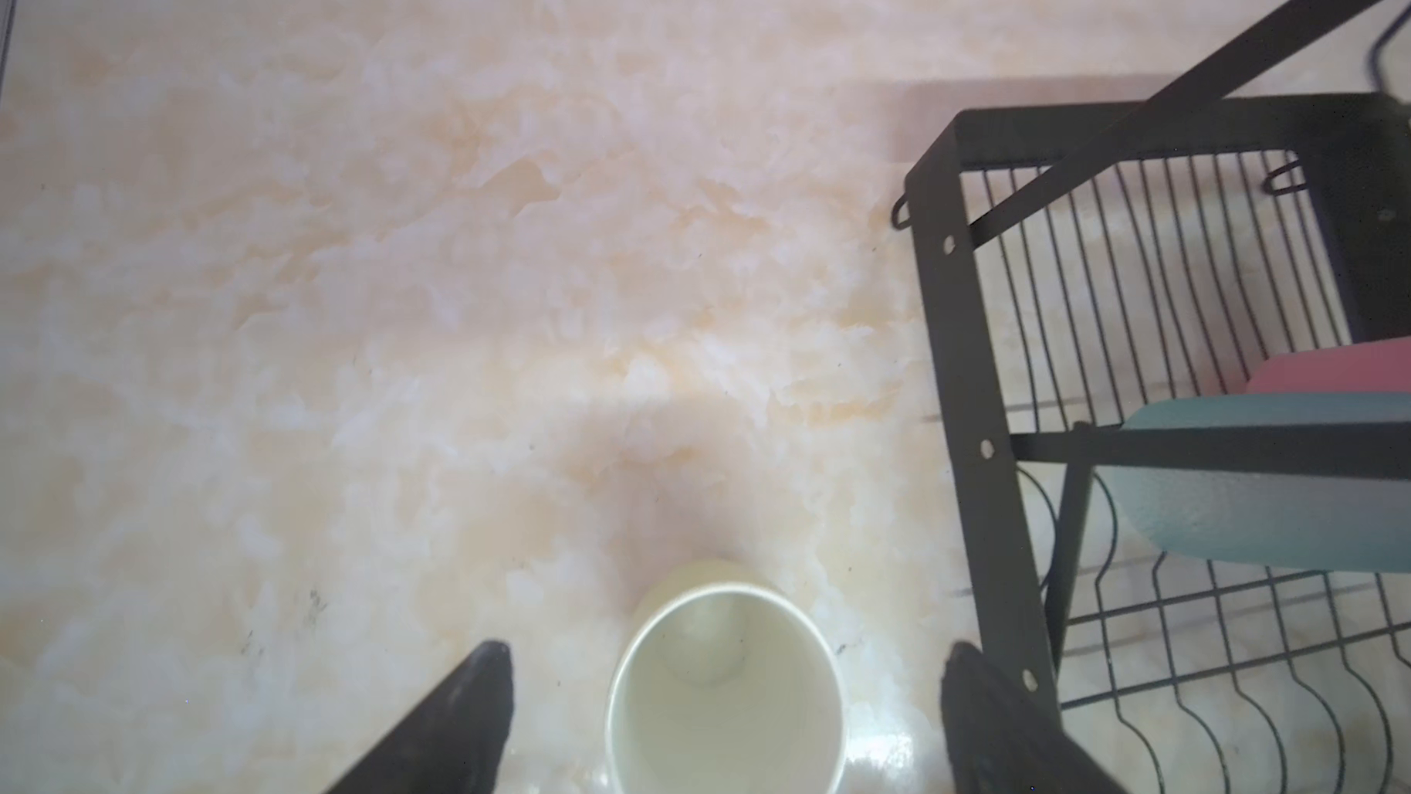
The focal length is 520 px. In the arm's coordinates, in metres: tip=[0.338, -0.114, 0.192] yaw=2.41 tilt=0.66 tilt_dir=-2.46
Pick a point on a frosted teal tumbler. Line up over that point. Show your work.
Frosted teal tumbler: pixel (1304, 523)
Where the gripper would land: (686, 588)
Gap right in the picture ≈ 0.247 m
Gap up in the picture ≈ 0.016 m
Picture right, in the arm's axes = (cos(yaw), sin(yaw)) = (cos(2.41), sin(2.41)) = (-0.744, 0.668)
Picture up, in the arm's axes = (-sin(yaw), cos(yaw)) = (-0.668, -0.744)
Move = gap right · picture right + gap up · picture up = 0.247 · (-0.744, 0.668) + 0.016 · (-0.668, -0.744) = (-0.194, 0.153) m
Target = tip + move = (0.338, -0.114) + (-0.194, 0.153) = (0.144, 0.039) m
Distance to move = √((-0.194)² + 0.153²) = 0.247 m
Lined up before moving (within 0.02 m)? 0.247 ≥ 0.02, so no
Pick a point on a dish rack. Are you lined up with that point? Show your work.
Dish rack: pixel (1150, 252)
Where the gripper would land: (686, 588)
Gap right in the picture ≈ 0.308 m
Gap up in the picture ≈ 0.168 m
Picture right, in the arm's axes = (cos(yaw), sin(yaw)) = (cos(2.41), sin(2.41)) = (-0.744, 0.668)
Picture up, in the arm's axes = (-sin(yaw), cos(yaw)) = (-0.668, -0.744)
Move = gap right · picture right + gap up · picture up = 0.308 · (-0.744, 0.668) + 0.168 · (-0.668, -0.744) = (-0.341, 0.081) m
Target = tip + move = (0.338, -0.114) + (-0.341, 0.081) = (-0.003, -0.033) m
Distance to move = √((-0.341)² + 0.081²) = 0.350 m
Lined up (within 0.02 m)? 0.350 ≥ 0.02, so no
